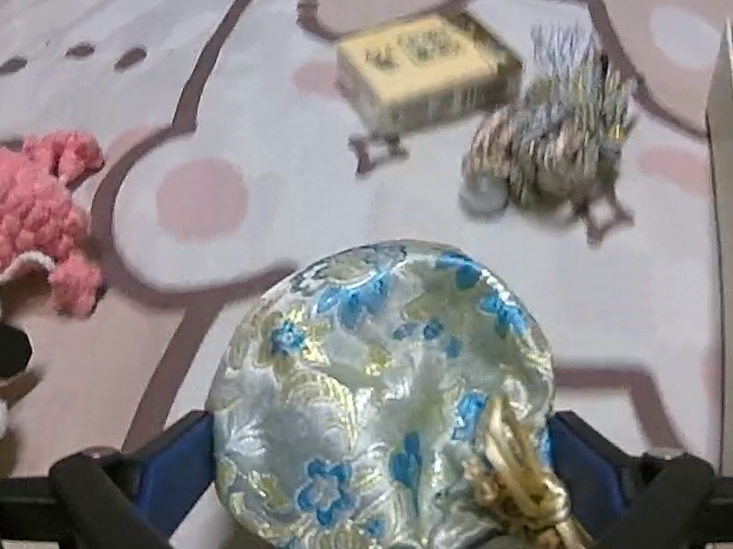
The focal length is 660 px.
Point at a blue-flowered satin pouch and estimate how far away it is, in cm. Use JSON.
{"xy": [355, 381], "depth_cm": 13.0}
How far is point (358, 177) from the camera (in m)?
0.274
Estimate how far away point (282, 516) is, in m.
0.119
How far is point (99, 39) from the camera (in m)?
0.357
